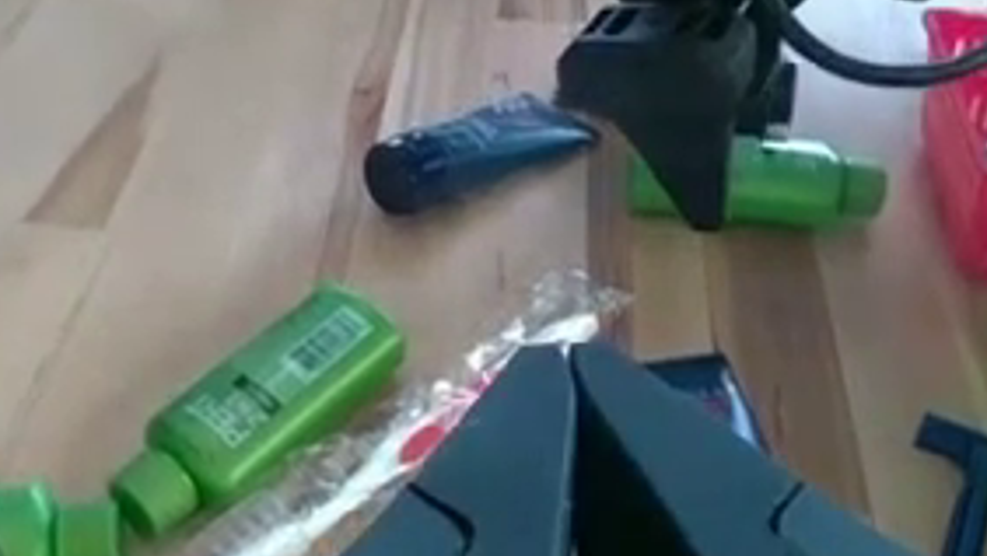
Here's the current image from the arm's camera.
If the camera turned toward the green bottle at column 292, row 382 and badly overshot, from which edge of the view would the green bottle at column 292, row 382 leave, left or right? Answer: Right.
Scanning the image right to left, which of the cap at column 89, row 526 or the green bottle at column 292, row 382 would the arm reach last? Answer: The cap.
